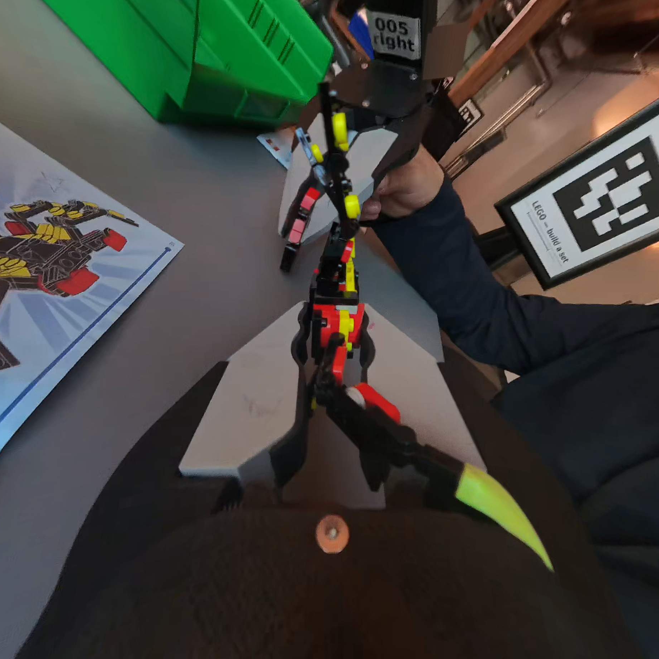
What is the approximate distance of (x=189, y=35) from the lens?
176 mm

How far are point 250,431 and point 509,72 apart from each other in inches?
289.27

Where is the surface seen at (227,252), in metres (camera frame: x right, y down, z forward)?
(-0.071, -0.054, 0.204)

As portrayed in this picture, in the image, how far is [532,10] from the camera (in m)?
2.47

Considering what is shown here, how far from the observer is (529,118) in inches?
189.71

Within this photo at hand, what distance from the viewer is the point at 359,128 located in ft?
0.74

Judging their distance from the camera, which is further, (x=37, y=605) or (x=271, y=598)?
(x=37, y=605)

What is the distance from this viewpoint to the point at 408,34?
0.641 feet

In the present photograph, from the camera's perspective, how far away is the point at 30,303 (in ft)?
0.37

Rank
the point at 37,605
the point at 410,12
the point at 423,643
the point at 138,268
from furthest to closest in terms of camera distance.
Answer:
the point at 410,12 > the point at 138,268 > the point at 37,605 > the point at 423,643

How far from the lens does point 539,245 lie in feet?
2.09

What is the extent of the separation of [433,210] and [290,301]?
0.673 feet

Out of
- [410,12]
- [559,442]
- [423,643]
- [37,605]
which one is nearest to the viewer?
[423,643]

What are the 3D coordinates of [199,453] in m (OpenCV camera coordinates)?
(-0.030, 0.029, 0.067)

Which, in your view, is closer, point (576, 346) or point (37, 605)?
point (37, 605)

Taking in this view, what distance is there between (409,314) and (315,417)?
22.1 cm

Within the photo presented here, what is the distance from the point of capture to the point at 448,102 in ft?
8.48

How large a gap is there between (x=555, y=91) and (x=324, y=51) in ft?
21.86

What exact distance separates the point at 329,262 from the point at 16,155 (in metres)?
0.16

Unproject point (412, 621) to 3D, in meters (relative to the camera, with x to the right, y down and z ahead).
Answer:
(0.012, 0.041, 0.040)

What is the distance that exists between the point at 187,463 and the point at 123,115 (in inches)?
9.84

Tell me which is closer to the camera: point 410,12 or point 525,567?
point 525,567

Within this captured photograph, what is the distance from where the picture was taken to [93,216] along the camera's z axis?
5.97 inches
